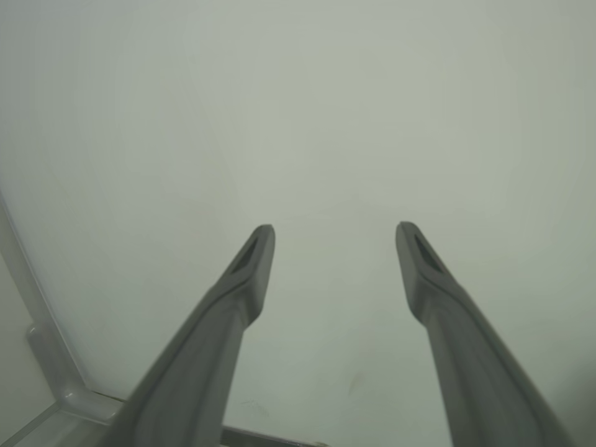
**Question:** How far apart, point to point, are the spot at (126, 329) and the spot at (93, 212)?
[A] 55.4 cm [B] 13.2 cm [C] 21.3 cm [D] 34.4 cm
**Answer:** C

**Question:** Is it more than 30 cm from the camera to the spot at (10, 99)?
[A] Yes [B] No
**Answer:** A

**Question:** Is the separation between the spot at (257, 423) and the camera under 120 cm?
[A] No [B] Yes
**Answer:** B

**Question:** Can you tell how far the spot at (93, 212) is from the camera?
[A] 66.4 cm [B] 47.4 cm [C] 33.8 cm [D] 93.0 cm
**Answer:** B

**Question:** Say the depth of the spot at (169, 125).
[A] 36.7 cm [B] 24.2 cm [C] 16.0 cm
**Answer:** A

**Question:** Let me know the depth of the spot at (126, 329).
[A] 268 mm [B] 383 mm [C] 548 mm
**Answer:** C

